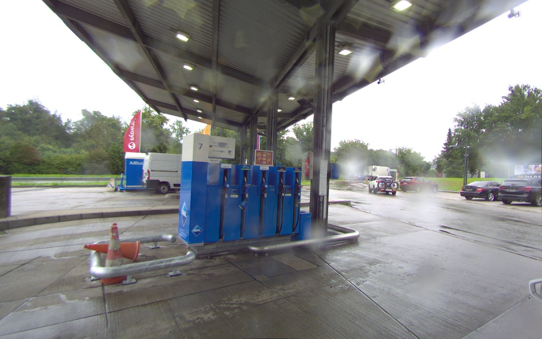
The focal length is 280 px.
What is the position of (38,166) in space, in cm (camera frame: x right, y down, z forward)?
(-2988, -63, 3543)

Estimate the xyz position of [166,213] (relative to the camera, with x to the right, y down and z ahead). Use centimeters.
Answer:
(-348, 130, 904)

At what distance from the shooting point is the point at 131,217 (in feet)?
26.5

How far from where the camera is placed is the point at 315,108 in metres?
6.36

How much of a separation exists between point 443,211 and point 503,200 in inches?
412

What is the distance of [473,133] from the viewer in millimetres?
47483

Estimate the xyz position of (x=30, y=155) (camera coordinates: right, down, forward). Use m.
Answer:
(-30.19, -1.92, 34.63)

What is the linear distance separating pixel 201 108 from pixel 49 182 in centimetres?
1268

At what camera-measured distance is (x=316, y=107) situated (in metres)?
6.43

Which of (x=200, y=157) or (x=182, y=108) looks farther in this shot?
(x=182, y=108)

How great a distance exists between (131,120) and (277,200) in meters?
25.1

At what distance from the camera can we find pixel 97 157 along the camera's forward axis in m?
37.4

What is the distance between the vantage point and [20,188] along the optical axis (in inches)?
673

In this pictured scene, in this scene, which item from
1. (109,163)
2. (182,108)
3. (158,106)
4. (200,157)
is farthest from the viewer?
(109,163)

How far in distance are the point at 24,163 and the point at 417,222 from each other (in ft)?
142

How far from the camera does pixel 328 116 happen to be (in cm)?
661

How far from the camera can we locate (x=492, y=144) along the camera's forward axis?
43.3 metres

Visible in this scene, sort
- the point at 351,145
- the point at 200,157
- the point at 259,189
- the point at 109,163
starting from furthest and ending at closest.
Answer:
the point at 351,145 → the point at 109,163 → the point at 259,189 → the point at 200,157

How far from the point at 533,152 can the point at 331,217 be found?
54632 mm

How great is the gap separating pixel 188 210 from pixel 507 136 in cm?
6057

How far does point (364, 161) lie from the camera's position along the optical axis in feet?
259
